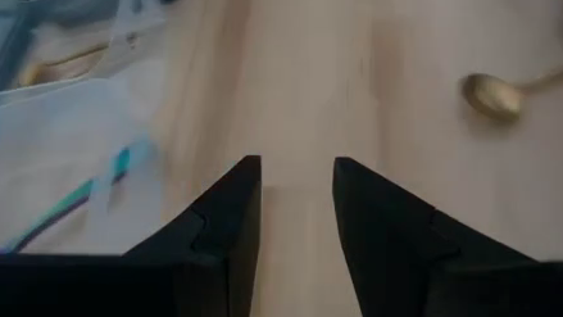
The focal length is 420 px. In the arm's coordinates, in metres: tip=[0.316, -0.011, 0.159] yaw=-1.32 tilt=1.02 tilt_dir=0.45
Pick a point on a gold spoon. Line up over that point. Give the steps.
Gold spoon: pixel (495, 96)
Going straight down, the gripper lands at: (371, 304)
Error right in the picture ≈ 0.094 m
Error up in the picture ≈ 0.107 m
Picture right, in the arm's axes = (cos(yaw), sin(yaw)) = (cos(-1.32), sin(-1.32)) = (0.248, -0.969)
Picture up, in the arm's axes = (-sin(yaw), cos(yaw)) = (0.969, 0.248)
Move = error right * picture right + error up * picture up = 0.094 * (0.248, -0.969) + 0.107 * (0.969, 0.248) = (0.127, -0.065) m
Goal = tip + move = (0.316, -0.011) + (0.127, -0.065) = (0.443, -0.076) m
Distance to move = sqrt(0.127^2 + (-0.065)^2) = 0.143 m
Lined up to begin with (within 0.02 m)? 0.143 >= 0.02, so no
